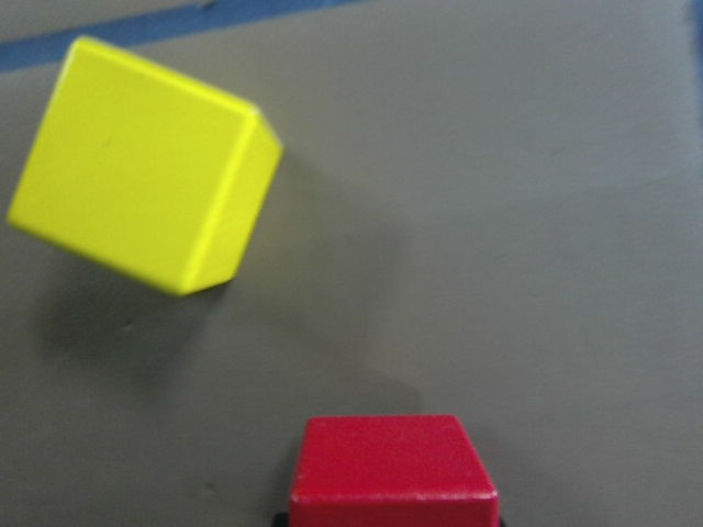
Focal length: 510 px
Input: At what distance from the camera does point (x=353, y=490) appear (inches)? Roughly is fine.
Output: 5in
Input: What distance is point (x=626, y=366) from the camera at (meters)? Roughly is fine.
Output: 0.20m
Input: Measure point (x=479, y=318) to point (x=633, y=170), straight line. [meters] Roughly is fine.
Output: 0.08m
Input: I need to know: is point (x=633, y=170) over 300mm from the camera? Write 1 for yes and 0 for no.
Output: 0
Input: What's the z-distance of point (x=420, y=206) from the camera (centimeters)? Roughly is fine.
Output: 20cm
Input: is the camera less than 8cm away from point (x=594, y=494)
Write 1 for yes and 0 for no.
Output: 0
